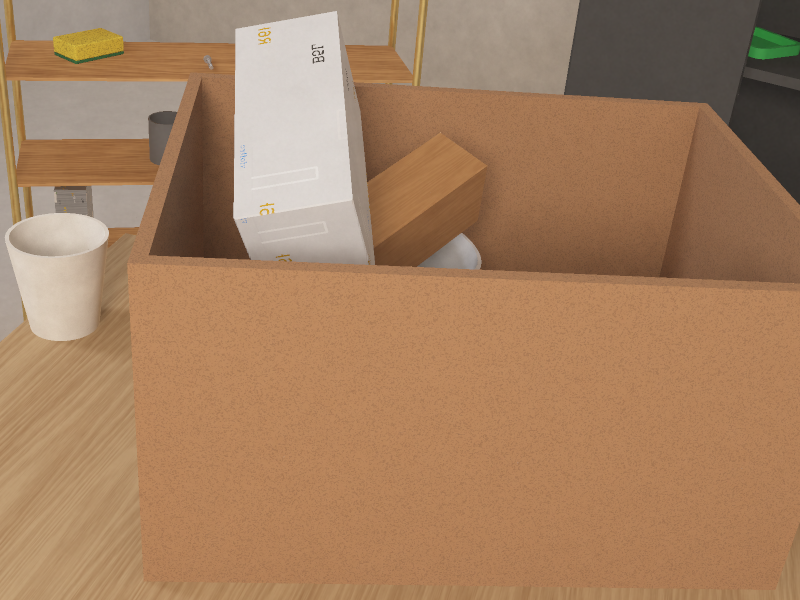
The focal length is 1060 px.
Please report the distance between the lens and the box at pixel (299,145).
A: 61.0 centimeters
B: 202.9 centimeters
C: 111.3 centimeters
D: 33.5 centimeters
A
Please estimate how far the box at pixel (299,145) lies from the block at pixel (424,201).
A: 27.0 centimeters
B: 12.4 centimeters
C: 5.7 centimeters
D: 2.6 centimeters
B
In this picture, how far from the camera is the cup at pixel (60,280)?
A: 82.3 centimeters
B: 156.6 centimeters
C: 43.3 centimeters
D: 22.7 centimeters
A
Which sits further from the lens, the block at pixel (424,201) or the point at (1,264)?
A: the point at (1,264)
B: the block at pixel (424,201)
A
